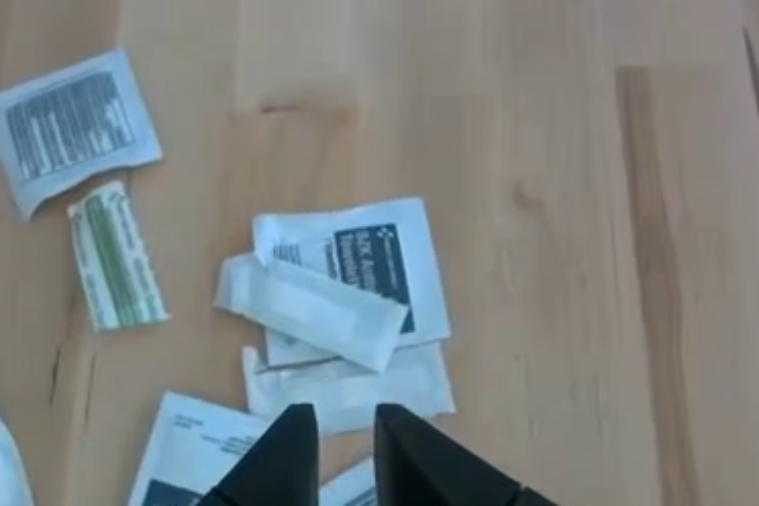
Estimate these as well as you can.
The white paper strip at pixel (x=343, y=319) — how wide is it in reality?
22 millimetres
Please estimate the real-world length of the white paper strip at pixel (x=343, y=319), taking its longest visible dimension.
61 millimetres
